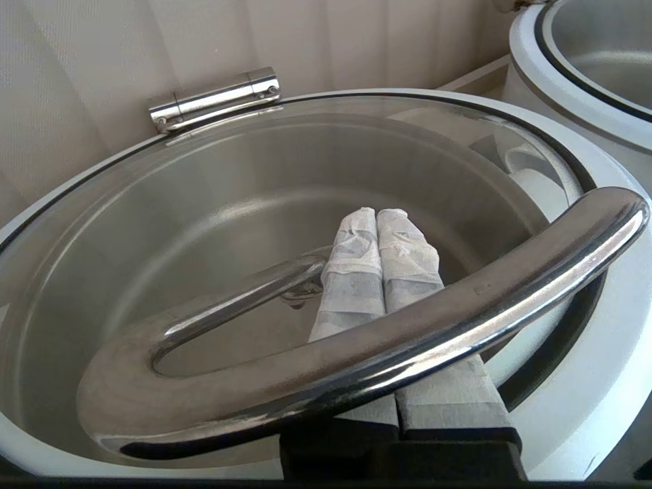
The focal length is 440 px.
**For this image, determine the depth of the point at (186, 162).**
It's about 35.5cm away.

**distance from camera to the point at (267, 130)?**
That's 36.6cm.

**The point at (115, 111) — depth?**
About 38.8cm.

**I want to know how far the point at (178, 231) is from the camera.**
Depth: 35.9cm.

**how far away is the point at (321, 183) from the camera in this shot**
Estimated at 37.7cm.

**Tell me the distance from the viewpoint to the point at (214, 235).**
I'd say 37.5cm.

